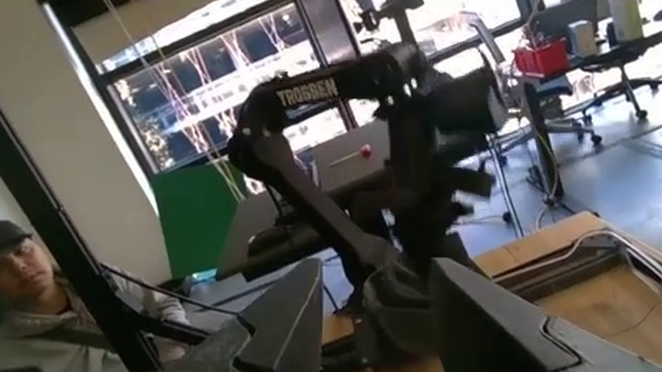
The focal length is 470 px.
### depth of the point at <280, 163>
About 67.7cm from the camera.

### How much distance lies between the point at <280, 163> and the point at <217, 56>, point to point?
That's roughly 330.3cm.

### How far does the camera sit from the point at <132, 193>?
Roughly 358.9cm from the viewpoint.

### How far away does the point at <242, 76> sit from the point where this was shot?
Roughly 375.5cm.

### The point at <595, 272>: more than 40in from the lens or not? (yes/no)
no

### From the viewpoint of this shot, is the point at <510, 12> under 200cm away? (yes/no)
no

